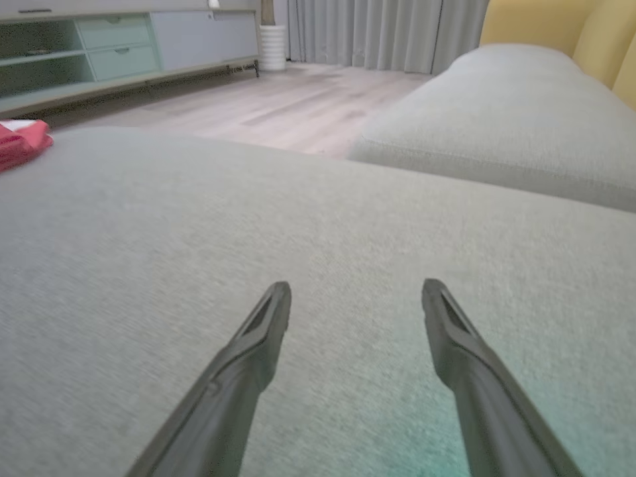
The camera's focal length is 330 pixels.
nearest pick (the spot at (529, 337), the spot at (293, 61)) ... spot at (529, 337)
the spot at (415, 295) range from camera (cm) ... 16.3
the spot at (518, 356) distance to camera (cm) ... 13.0
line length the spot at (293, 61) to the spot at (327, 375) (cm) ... 446.3
